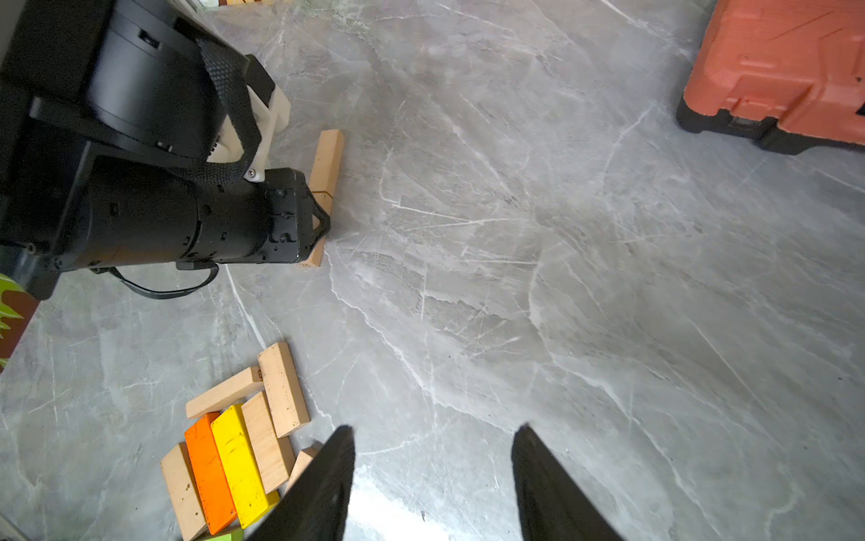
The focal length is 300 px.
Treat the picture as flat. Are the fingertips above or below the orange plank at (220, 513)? Above.
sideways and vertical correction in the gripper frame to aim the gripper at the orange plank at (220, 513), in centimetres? 18.1 cm left; 20.3 cm down.
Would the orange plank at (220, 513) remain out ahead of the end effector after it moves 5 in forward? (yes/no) No.
